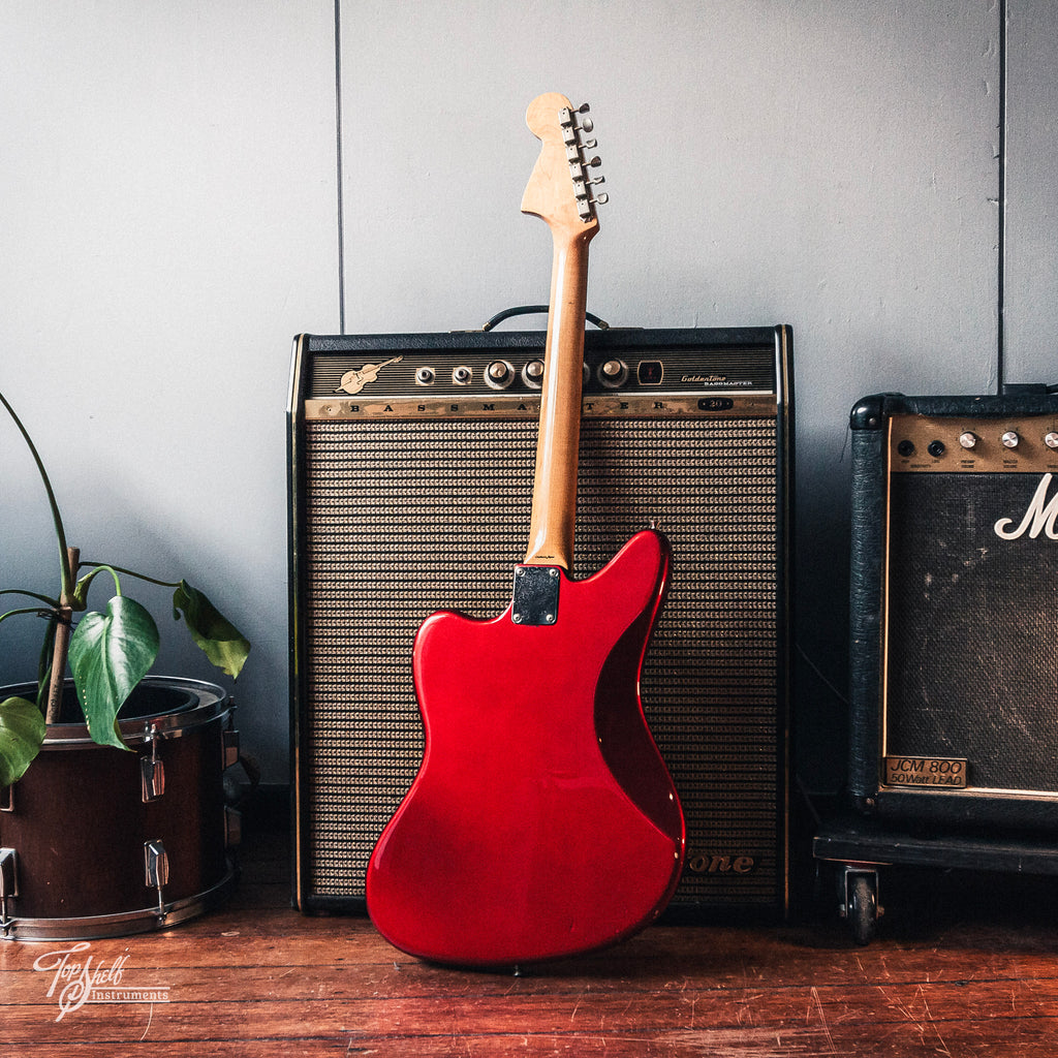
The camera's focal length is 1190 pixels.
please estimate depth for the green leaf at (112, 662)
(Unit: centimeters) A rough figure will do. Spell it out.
one hundred forty-one centimetres
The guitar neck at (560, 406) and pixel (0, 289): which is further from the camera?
pixel (0, 289)
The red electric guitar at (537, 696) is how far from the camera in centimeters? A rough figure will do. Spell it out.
one hundred forty-two centimetres
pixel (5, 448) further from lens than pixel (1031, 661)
yes
